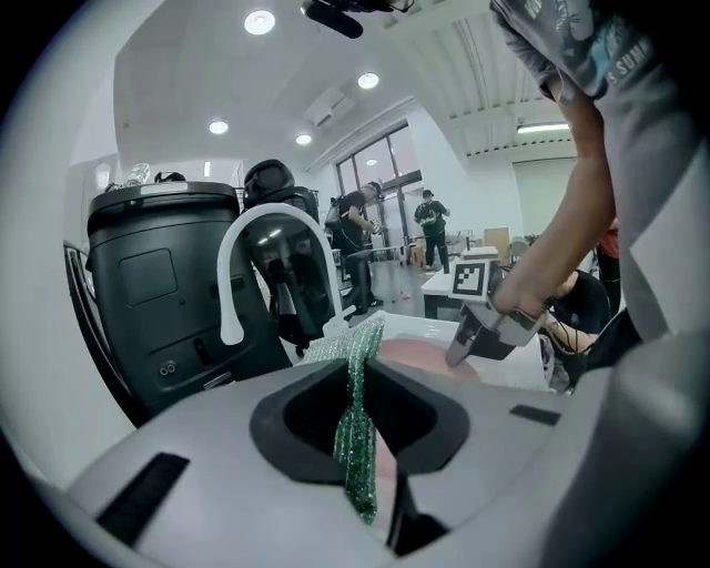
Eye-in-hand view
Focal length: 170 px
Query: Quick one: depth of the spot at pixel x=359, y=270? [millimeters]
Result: 931 mm
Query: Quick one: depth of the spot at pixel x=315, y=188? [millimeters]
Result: 6450 mm
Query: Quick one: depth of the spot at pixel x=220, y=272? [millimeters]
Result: 173 mm
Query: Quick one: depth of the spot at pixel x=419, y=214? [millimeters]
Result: 3216 mm
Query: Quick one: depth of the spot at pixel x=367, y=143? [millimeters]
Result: 4779 mm
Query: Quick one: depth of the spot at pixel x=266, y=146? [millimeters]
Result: 4273 mm
